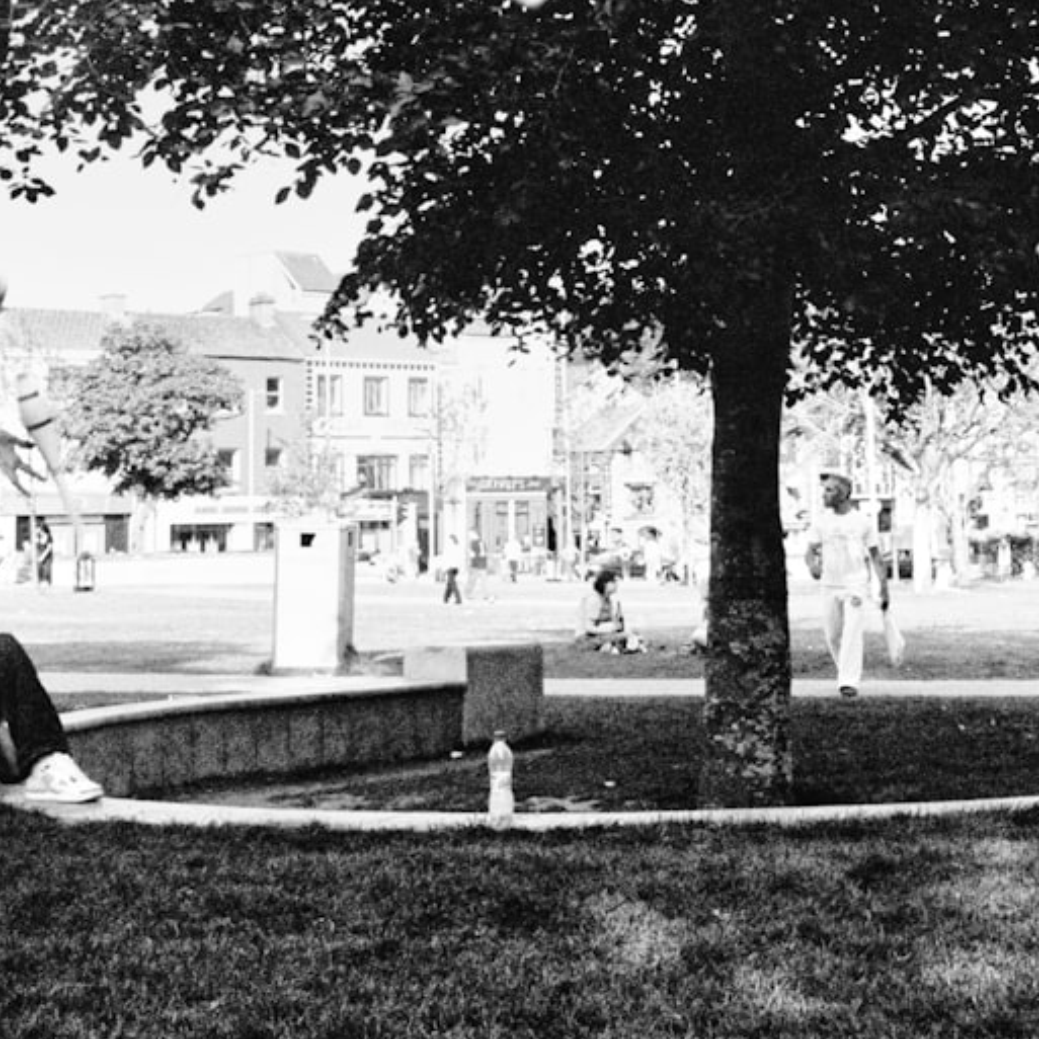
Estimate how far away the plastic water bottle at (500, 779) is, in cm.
647.7
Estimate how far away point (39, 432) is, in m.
5.36
